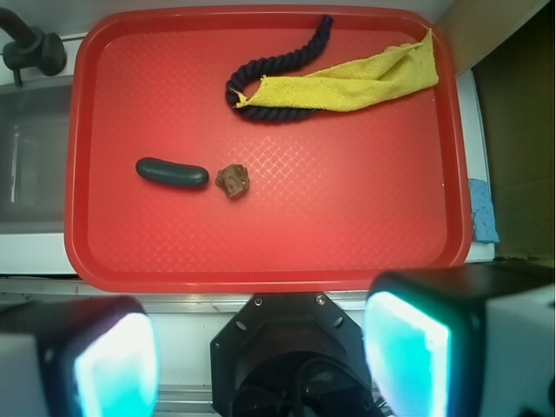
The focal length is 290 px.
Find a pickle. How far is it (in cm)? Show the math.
Position in the image: (172, 172)
Endpoints: (135, 167), (208, 180)
Apparent size = √((208 − 135)² + (180 − 167)²) = 74 px
Actual size ≈ 7.2 cm
Depth = focal length × actual size ÷ apparent size = 290 × 7.2 ÷ 74 = 28.2 cm
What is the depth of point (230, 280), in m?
0.28
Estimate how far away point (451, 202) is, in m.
0.29
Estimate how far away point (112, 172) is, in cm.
29.4
